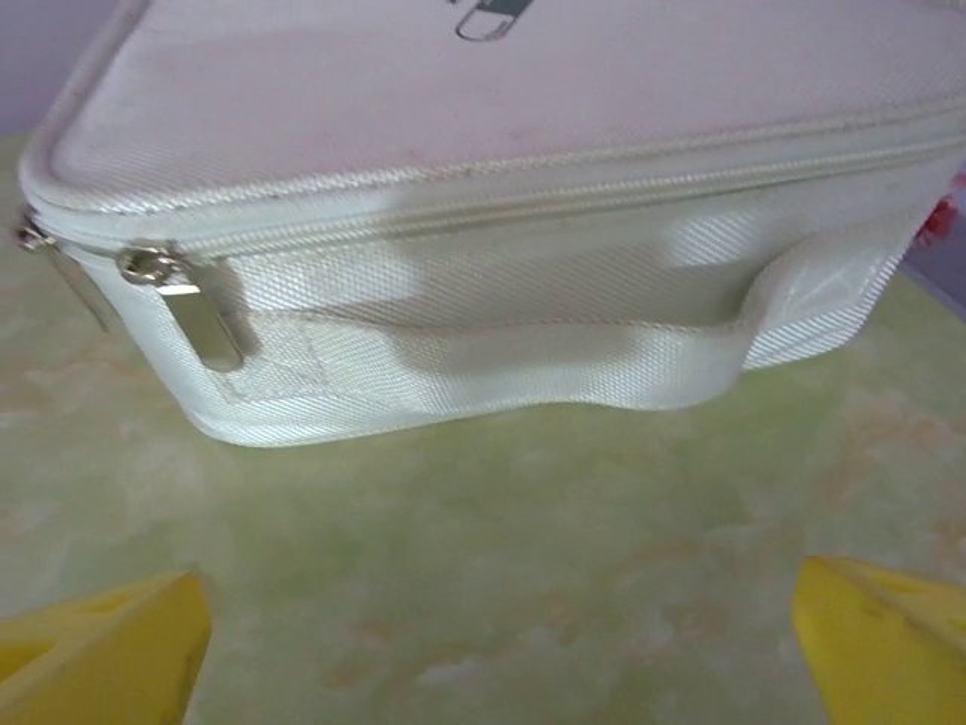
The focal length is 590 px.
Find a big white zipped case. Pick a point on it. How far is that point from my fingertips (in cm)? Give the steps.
Where the fingertips would meet: at (498, 593), depth ≈ 9.3 cm
Big white zipped case: at (483, 183), depth ≈ 12.4 cm
Forward = object depth - fingertip depth = 12.4 - 9.3 = 3.1 cm
Right of the fingertips ≈ -0.2 cm
Down from the fingertips ≈ -7.5 cm
Distance = √(forward² + right² + down²) = √(3.1² + (-0.2)² + (-7.5)²) = 8.1 cm
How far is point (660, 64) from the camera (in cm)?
15.4
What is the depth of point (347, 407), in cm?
17.0
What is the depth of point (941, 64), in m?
0.142
